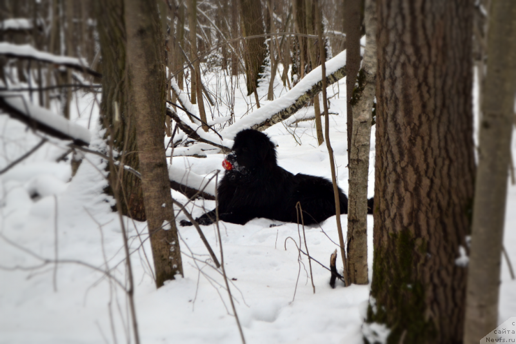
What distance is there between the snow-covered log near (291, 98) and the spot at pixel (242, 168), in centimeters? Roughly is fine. 72cm
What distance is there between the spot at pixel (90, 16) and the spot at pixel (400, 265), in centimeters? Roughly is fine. 152cm
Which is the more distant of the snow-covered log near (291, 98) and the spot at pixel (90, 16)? The snow-covered log near (291, 98)
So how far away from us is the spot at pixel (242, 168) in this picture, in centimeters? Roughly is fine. 412cm
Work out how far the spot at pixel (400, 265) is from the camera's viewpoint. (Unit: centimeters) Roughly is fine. 194cm
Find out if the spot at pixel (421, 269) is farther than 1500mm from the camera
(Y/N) Y
